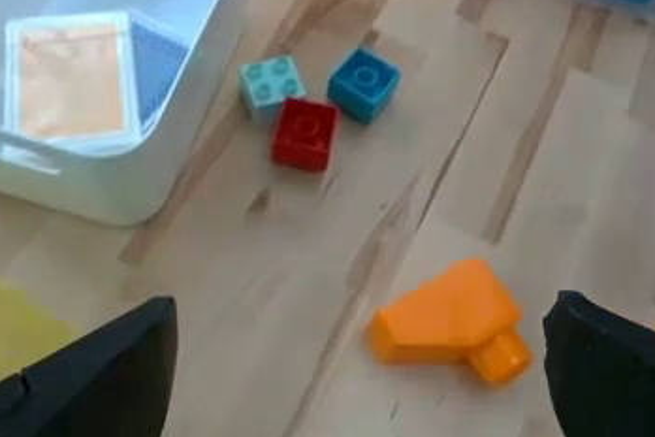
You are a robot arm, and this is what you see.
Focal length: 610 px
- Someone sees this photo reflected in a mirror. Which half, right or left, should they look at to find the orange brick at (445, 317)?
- left
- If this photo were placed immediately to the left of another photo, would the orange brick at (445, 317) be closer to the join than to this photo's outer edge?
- yes
